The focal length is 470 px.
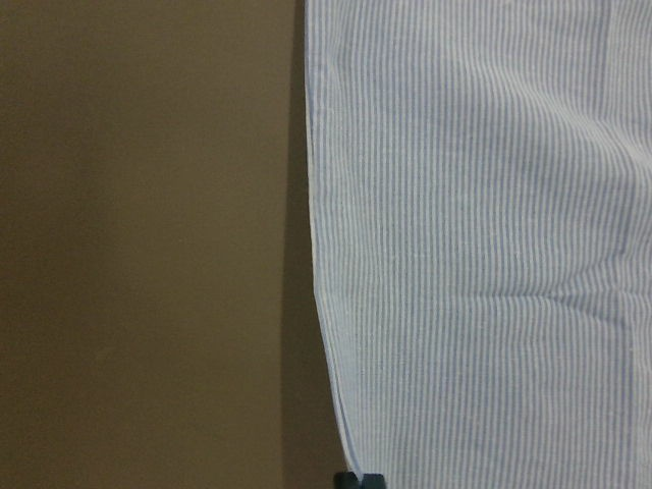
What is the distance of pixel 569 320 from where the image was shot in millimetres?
193

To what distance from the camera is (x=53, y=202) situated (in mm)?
185

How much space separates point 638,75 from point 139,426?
251mm

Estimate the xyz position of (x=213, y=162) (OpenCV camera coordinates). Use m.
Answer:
(-0.045, -0.034, 0.190)

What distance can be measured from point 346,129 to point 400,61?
0.037m

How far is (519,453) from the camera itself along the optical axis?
0.185 meters

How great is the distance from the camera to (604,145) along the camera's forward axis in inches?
7.49

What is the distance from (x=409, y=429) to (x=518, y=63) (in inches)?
6.26

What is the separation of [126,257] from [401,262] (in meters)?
0.109

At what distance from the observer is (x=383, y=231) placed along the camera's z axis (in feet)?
0.629

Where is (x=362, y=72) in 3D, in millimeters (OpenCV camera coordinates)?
(15, -72, 197)

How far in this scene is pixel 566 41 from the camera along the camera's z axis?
20.3 centimetres

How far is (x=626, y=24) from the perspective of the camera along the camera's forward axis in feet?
0.665

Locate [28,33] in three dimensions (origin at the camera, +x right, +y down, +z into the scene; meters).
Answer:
(-0.121, -0.087, 0.190)

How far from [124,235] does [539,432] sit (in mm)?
180

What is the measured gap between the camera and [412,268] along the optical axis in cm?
19.1

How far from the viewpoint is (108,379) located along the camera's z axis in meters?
0.181

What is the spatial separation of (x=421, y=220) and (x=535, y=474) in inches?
4.29
